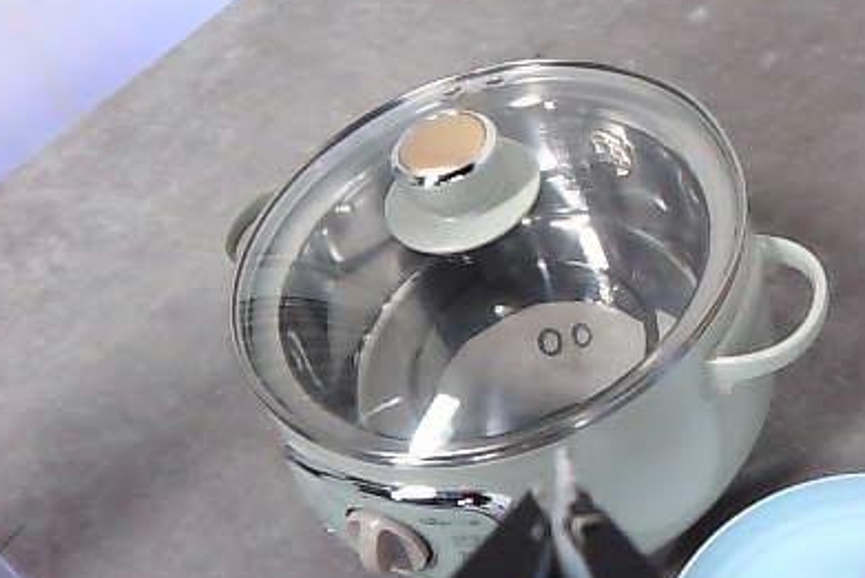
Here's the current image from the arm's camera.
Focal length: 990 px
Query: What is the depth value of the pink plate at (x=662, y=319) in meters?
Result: This photo doesn't show any pink plate.
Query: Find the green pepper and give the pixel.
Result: The camera can't see the green pepper from here.
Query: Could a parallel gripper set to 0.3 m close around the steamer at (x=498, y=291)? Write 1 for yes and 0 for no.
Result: 1
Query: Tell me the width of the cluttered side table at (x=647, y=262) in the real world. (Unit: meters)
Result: I'd need a view that shows the cluttered side table, and this one doesn't.
